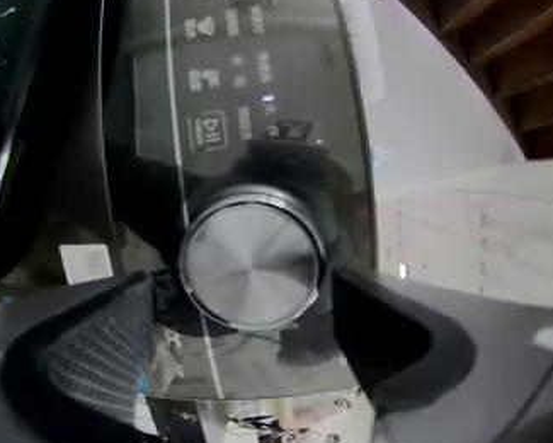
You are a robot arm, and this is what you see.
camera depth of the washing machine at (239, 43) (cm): 10
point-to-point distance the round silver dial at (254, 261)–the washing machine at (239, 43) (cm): 10
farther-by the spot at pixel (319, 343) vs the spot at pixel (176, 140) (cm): 3
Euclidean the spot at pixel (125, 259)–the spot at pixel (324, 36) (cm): 15
